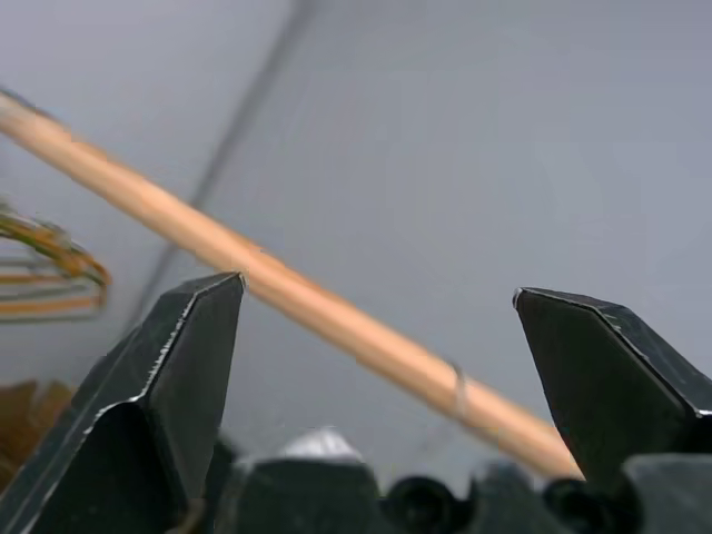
Estimate how far from the lens the point at 638,426 is. Use cm. No need to be exact. Format: JSON Answer: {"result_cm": 7}
Estimate the camera's range to the point at 651,454. Use cm. No need to be exact. Format: JSON Answer: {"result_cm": 6}
Estimate how far from the lens the point at 140,379 is. Use cm. No need to be exact. Format: JSON Answer: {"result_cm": 6}
